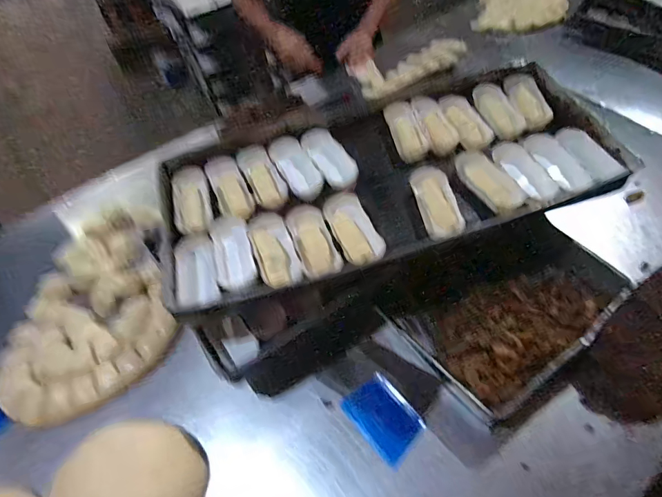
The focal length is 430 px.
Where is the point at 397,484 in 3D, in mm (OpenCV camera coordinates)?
(103, 358, 644)

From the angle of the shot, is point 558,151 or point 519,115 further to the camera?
point 519,115

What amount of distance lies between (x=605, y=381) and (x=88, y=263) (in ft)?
3.171

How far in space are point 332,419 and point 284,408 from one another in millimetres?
80

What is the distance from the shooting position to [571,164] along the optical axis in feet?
2.365

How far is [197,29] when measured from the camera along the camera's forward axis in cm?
205.7

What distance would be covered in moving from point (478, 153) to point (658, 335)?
42.8cm

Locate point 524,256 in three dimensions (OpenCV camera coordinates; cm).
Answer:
(33.0, 1.4, 69.9)

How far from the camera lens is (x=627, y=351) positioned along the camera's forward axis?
2.110 feet

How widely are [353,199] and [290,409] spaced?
36.5 centimetres

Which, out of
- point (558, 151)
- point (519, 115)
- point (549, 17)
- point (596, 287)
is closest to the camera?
point (596, 287)

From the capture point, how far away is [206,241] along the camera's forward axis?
0.757 m

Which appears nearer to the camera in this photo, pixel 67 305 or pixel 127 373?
pixel 127 373

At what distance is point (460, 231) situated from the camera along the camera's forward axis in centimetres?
69.4

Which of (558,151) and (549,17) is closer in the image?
(558,151)

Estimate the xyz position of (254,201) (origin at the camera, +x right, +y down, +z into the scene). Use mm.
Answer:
(-139, -87, 808)

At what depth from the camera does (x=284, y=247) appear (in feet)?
2.403

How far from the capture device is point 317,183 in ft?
2.659

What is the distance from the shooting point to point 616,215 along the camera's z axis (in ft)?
2.665

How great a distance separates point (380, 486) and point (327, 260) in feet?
1.168

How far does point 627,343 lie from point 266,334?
587mm

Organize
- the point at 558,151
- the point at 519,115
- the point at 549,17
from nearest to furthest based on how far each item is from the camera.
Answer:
the point at 558,151
the point at 519,115
the point at 549,17

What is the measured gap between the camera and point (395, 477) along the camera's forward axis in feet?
2.128
